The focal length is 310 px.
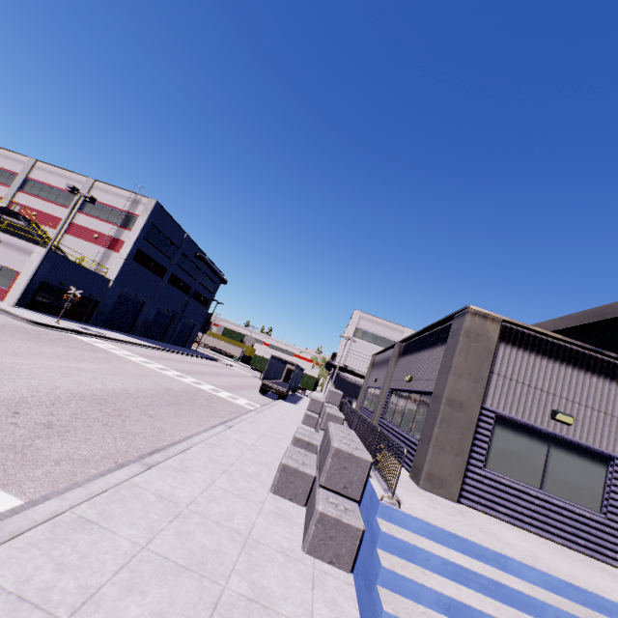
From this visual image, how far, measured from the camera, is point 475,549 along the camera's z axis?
5324mm

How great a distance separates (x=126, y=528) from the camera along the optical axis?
14.9 ft

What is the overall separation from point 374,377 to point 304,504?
1503cm

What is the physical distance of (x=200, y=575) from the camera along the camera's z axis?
13.8 ft

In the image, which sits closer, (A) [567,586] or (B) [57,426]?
(A) [567,586]

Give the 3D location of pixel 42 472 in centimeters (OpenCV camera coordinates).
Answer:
(-477, 293, 552)

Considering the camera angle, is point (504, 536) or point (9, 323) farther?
point (9, 323)

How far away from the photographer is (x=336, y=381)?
1763 inches

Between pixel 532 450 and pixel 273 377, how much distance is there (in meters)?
31.0

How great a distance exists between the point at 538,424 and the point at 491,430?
4.16 feet

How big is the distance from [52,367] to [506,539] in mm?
15570

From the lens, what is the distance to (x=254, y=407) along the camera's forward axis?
2156 cm

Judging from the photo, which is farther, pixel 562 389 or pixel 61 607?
pixel 562 389

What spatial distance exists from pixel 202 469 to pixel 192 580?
366cm

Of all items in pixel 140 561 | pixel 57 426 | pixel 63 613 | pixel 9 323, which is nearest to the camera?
pixel 63 613

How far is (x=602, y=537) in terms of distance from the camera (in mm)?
7605

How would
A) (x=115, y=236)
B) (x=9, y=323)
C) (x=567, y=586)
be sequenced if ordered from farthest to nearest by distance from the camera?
(x=115, y=236) → (x=9, y=323) → (x=567, y=586)

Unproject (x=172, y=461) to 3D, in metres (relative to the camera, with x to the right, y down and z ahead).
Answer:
(-3.26, 3.63, 7.38)

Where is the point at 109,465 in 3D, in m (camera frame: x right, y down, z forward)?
(-4.27, 3.36, 6.62)

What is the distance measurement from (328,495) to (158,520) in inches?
130

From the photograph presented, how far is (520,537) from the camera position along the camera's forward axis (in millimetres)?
6879

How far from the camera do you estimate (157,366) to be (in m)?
22.9

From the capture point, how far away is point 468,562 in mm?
5066
